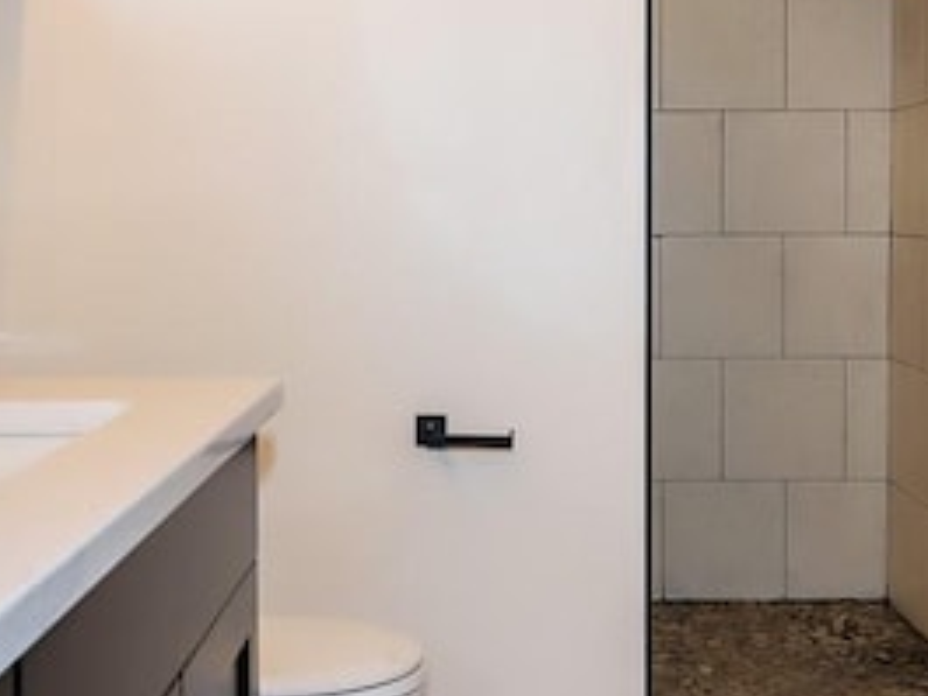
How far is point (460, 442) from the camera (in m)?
2.590
